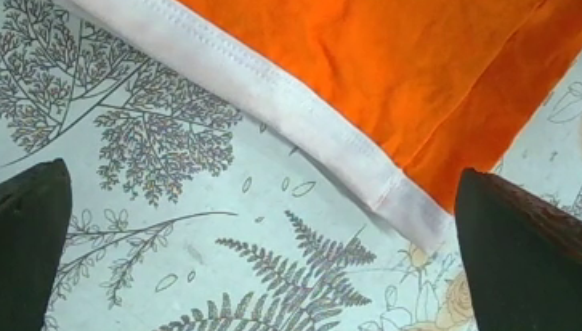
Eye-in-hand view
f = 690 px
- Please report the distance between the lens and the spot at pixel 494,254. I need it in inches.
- The camera is 5 inches from the spot at pixel 494,254.
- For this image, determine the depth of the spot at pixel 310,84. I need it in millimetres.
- 228 millimetres from the camera.
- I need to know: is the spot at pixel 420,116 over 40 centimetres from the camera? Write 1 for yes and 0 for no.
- 0
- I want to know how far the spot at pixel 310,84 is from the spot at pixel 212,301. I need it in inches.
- Around 3 inches, point to point.
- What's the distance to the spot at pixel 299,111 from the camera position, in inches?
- Looks like 9 inches.
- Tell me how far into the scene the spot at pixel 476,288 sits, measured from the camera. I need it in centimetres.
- Roughly 14 centimetres from the viewpoint.
